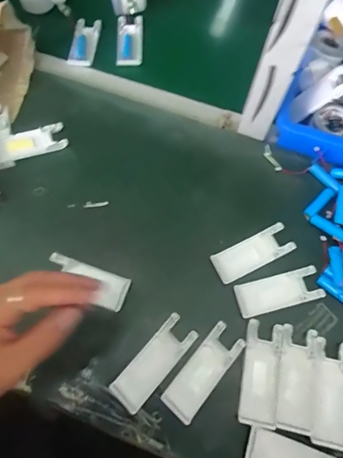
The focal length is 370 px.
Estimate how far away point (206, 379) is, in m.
0.409
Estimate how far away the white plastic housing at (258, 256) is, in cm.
47.1
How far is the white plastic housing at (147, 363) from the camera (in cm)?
41.4
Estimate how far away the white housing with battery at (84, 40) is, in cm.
62.2
